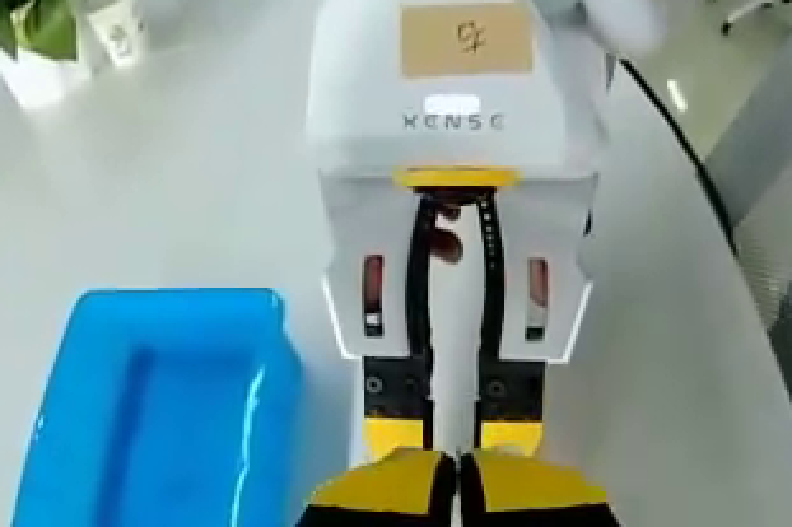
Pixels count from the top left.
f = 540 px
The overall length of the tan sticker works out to 24 mm.
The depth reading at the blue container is 226 mm.
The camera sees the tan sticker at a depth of 96 mm.
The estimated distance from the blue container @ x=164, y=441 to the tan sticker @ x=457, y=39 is 246 mm.
